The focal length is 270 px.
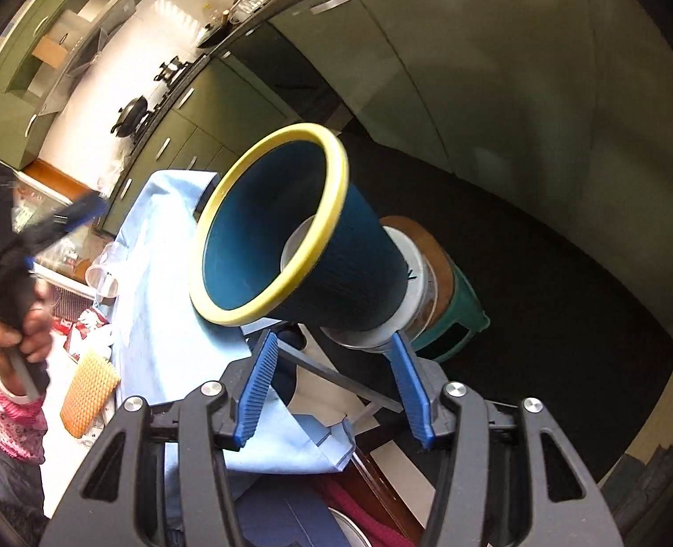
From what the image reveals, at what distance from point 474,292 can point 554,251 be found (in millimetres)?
286

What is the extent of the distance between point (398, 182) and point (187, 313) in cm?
89.1

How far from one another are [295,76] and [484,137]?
0.765 m

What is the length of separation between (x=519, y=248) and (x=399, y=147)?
561 millimetres

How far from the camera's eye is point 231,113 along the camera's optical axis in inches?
52.83

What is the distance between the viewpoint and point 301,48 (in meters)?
0.608

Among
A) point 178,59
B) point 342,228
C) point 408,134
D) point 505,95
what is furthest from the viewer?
point 178,59

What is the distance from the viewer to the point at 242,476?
17.9cm

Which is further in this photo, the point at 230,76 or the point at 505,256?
the point at 230,76

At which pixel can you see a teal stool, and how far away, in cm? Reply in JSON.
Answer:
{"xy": [459, 317], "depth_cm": 48.2}

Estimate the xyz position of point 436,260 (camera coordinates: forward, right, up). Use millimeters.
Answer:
(461, 177, 24)

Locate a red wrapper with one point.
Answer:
(83, 330)

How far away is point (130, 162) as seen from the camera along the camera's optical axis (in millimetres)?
1146

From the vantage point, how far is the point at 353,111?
87.0 centimetres

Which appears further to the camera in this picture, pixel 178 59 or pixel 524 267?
pixel 178 59

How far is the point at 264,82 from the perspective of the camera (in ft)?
3.629

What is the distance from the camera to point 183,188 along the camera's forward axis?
452 millimetres

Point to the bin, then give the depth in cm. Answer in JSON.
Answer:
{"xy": [361, 263], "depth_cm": 26.7}

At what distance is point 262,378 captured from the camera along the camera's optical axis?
0.093 meters

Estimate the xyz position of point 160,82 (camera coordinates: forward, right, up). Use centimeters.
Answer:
(126.5, -124.9, 135.3)
